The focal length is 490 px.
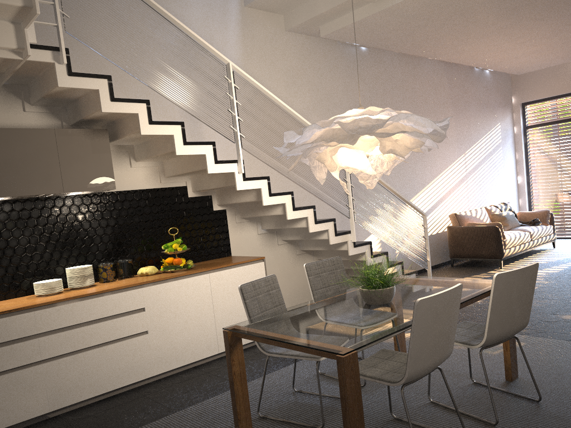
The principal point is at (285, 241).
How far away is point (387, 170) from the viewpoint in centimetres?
333

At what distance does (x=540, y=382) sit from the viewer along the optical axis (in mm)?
3427

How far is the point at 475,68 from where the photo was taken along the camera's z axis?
9.43 metres

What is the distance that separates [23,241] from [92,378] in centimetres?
131

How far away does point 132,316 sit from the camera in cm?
419

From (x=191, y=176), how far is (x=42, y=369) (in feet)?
7.83

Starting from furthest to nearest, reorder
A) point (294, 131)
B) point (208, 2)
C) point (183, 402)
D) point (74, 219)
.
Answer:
1. point (208, 2)
2. point (74, 219)
3. point (183, 402)
4. point (294, 131)

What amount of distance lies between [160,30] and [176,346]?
8.87 feet

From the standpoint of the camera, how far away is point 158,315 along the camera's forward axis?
14.3ft

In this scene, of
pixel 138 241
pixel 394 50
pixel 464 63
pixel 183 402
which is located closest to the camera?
pixel 183 402

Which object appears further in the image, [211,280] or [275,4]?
[275,4]

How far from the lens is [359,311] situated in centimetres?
309

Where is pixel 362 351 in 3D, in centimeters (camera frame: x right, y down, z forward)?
(57, 82, 367)

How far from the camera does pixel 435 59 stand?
8.47 m

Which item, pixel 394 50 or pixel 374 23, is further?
pixel 394 50

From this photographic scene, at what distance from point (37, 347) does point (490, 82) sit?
9.42 metres

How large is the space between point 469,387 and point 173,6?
4587 mm

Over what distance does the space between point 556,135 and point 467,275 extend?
15.1 feet

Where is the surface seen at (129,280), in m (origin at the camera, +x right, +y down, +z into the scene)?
(-1.41, 0.36, 4.46)

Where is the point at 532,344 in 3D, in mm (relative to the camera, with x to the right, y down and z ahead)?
(2100, 879, 4192)

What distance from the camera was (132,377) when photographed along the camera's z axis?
13.7 ft

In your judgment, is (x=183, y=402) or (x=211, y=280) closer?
(x=183, y=402)

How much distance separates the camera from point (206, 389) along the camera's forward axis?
400 centimetres
